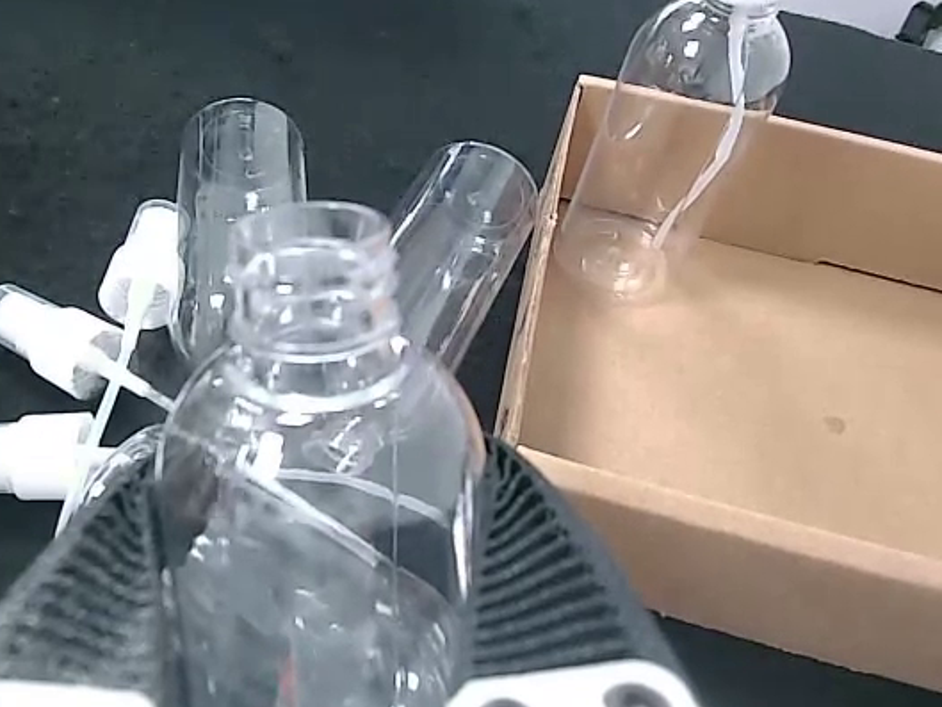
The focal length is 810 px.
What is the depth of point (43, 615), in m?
0.108
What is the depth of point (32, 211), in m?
0.310
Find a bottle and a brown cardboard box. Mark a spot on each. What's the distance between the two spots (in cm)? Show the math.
Bottle: at (714, 47), depth ≈ 22.3 cm
Brown cardboard box: at (741, 430), depth ≈ 27.2 cm
Offset across the image ≈ 11.6 cm
Depth offset = 27.2 - 22.3 = 4.9 cm
Distance = √(offset across the image² + depth offset²) = √(11.6² + 4.9²) = 12.6 cm
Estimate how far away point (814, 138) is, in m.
0.279
